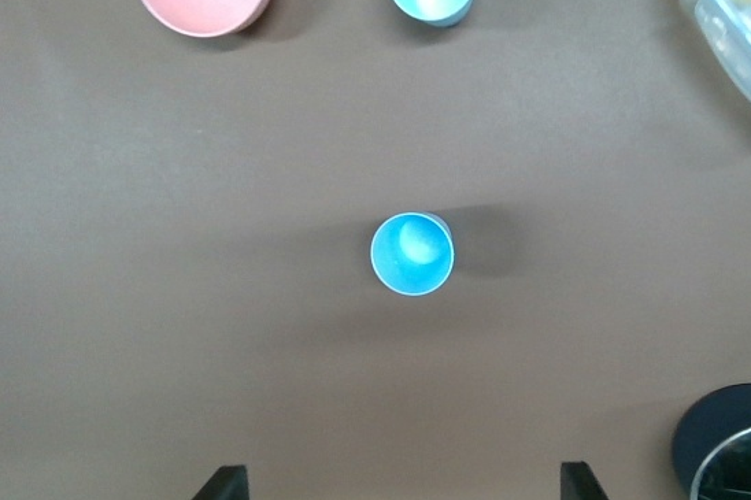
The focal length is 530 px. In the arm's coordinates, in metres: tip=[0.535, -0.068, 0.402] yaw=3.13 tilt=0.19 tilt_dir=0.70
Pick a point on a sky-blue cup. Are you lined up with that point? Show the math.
Sky-blue cup: at (411, 254)
Where the gripper would land: (484, 240)
Error right in the image ≈ -0.078 m
Error up in the image ≈ -0.014 m
Image right, in the arm's axes = (cos(yaw), sin(yaw)) = (cos(3.13), sin(3.13)) = (-1.000, 0.012)
Image up, in the arm's axes = (-sin(yaw), cos(yaw)) = (-0.012, -1.000)
Move = error right · image right + error up · image up = -0.078 · (-1.000, 0.012) + (-0.014) · (-0.012, -1.000) = (0.078, 0.013) m
Goal = tip + move = (0.535, -0.068) + (0.078, 0.013) = (0.613, -0.055) m
Length of the move = √(0.078² + 0.013²) = 0.079 m
Lined up (within 0.02 m)? 0.079 ≥ 0.02, so no
